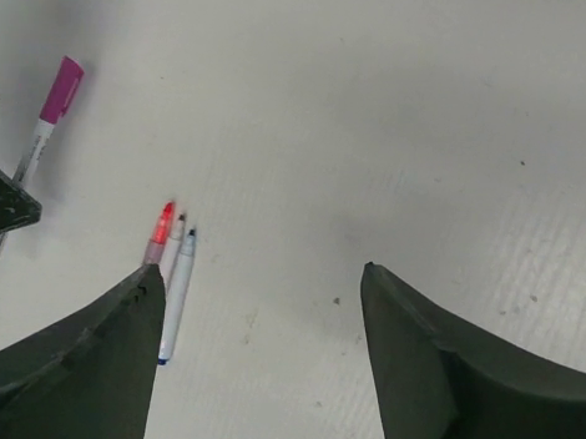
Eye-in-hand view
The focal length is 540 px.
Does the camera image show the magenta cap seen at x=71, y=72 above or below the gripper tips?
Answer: above
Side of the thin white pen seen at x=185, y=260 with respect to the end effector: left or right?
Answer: left
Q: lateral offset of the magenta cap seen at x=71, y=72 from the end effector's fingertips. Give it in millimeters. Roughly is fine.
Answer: left: 126
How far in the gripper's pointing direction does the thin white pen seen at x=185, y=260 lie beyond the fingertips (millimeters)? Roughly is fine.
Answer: 105
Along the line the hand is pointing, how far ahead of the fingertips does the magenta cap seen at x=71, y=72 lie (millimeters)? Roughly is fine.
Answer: 205
